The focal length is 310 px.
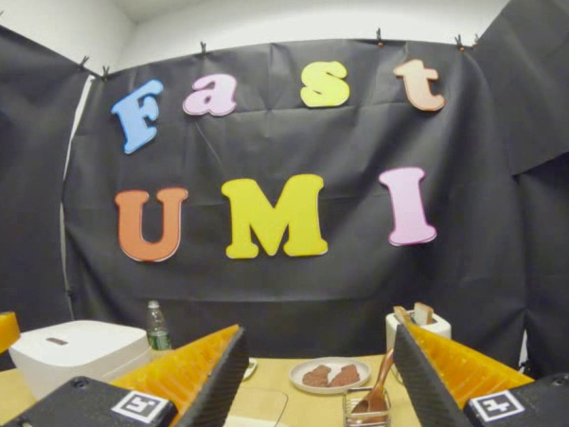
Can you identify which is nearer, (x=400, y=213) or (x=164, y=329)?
(x=164, y=329)

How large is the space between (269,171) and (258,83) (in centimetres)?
46.4

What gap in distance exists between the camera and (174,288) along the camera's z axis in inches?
39.42

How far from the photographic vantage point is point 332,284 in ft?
3.241

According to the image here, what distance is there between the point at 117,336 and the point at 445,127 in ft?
4.181

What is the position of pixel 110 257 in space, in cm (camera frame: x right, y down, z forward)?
(-64.8, 18.1, 98.0)

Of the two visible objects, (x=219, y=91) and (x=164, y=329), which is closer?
(x=164, y=329)

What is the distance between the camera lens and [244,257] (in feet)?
3.424

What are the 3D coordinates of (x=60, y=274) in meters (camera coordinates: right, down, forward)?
(-0.878, 0.264, 0.916)

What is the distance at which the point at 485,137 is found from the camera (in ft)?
3.157

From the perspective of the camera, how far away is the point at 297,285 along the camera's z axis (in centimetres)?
100.8

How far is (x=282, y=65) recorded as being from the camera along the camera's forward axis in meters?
1.187

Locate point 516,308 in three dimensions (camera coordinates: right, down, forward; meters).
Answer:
(0.837, 0.404, 0.820)

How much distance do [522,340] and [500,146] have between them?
0.874 meters

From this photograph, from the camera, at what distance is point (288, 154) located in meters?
1.095

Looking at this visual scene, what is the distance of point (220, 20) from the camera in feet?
5.557

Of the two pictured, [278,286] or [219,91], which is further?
[219,91]

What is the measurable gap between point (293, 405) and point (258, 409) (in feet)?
0.247

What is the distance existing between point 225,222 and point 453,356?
1.003 metres

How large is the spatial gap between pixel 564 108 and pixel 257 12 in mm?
1909

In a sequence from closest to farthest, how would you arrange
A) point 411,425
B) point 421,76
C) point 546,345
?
1. point 411,425
2. point 546,345
3. point 421,76

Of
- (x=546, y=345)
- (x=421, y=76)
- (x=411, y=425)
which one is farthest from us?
(x=421, y=76)

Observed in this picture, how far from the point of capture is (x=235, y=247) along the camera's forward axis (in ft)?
3.446
